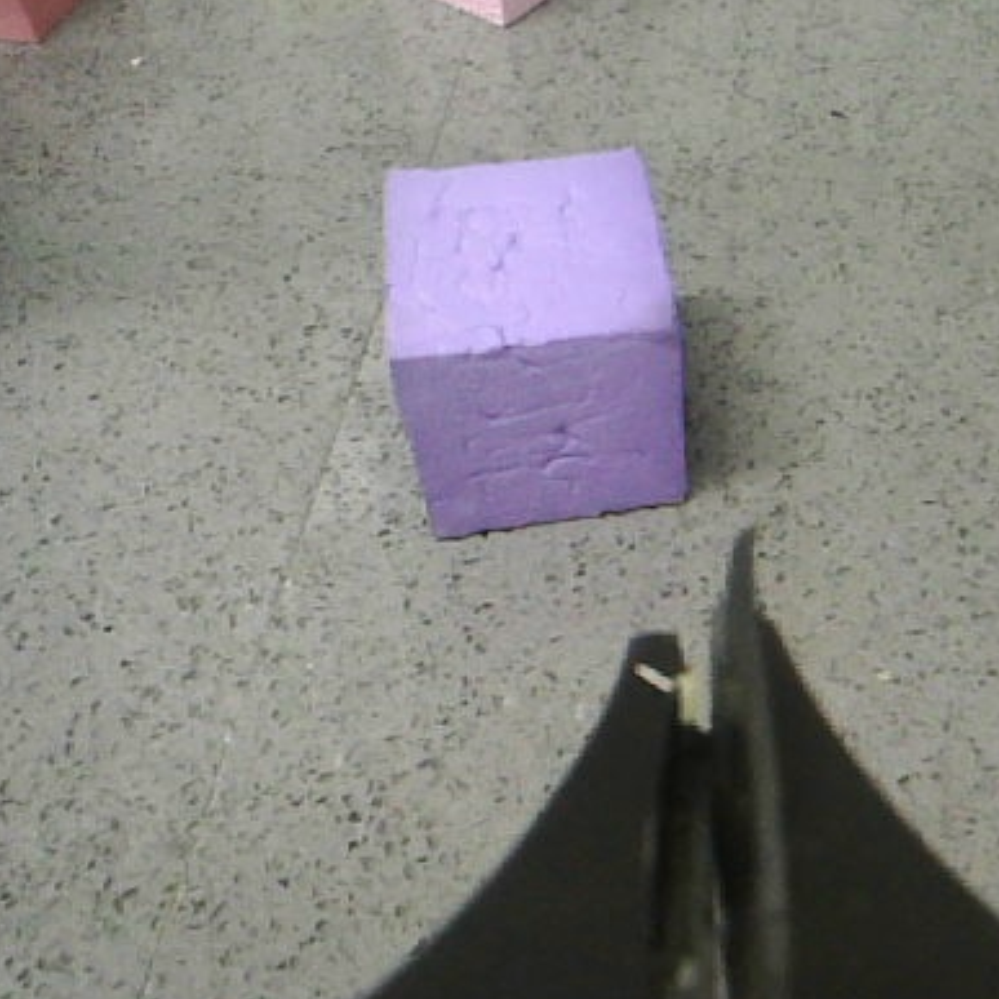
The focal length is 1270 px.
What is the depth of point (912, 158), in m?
0.381
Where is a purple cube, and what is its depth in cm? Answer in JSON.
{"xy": [533, 329], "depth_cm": 25.4}
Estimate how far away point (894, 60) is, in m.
0.416
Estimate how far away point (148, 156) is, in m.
0.391
